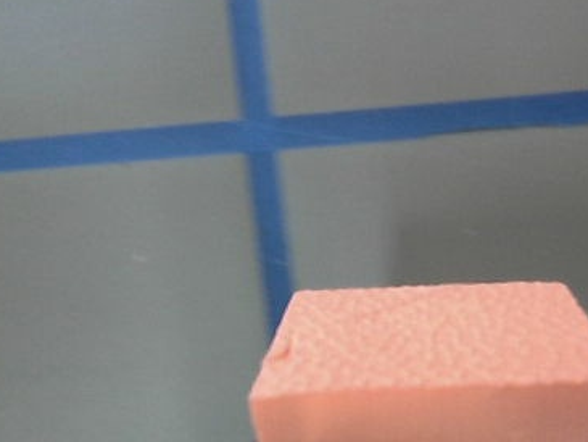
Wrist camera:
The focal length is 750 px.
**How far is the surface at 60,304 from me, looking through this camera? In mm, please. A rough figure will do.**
247 mm.

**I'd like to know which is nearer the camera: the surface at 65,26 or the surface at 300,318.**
The surface at 300,318.

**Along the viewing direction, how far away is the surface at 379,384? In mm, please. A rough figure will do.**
113 mm.

